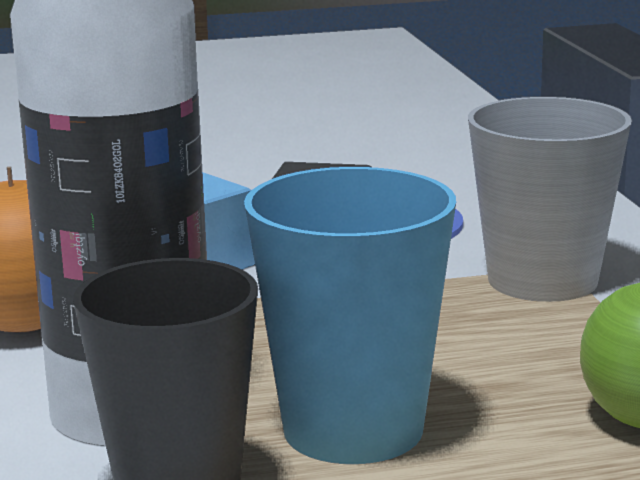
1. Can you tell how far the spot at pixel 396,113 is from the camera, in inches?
Depth: 44.2 inches.
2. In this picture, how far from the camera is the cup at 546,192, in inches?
The cup at 546,192 sits about 28.8 inches away.
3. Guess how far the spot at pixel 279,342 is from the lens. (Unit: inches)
23.3 inches, roughly.
